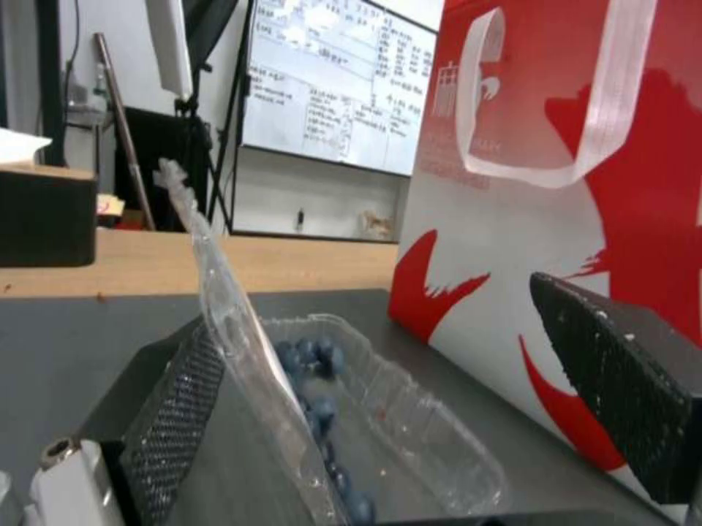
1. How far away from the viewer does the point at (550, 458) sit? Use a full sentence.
The point at (550, 458) is at a depth of 0.270 m.
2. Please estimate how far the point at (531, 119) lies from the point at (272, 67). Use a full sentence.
The actual distance between the point at (531, 119) and the point at (272, 67) is close to 2.335 m.
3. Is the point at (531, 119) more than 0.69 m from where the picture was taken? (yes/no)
no
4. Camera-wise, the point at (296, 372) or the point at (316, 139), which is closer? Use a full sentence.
Of the point at (296, 372) and the point at (316, 139), the camera is closer to the point at (296, 372).
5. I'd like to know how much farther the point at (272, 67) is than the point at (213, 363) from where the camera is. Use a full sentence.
The camera's distance to the point at (272, 67) is greater than its distance to the point at (213, 363) by 2.228 m.
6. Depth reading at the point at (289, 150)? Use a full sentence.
The range from the camera to the point at (289, 150) is 2.524 m.
